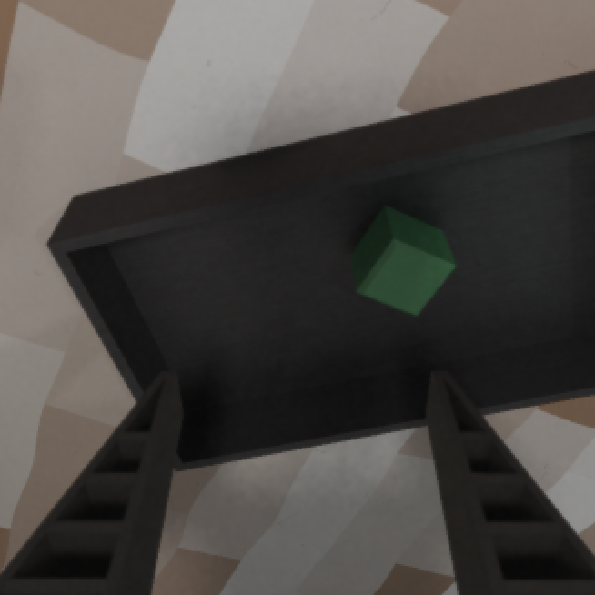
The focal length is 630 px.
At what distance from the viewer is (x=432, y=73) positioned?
16.5 cm

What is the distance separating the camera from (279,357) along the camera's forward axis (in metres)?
0.23

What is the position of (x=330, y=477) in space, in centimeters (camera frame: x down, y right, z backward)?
(7.4, 1.4, -27.5)

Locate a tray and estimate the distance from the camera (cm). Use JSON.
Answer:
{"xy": [346, 353], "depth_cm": 22.6}

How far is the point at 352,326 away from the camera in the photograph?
218mm

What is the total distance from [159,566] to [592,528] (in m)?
0.20

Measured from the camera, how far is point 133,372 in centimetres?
19.8

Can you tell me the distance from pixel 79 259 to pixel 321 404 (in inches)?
3.93

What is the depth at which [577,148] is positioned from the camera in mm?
177

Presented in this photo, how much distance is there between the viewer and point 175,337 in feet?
0.72

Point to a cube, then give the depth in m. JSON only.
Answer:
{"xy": [401, 261], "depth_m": 0.175}

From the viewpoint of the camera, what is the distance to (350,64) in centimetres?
16.3

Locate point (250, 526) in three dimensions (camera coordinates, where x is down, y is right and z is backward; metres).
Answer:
(0.101, -0.021, -0.295)

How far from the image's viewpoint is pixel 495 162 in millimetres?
179
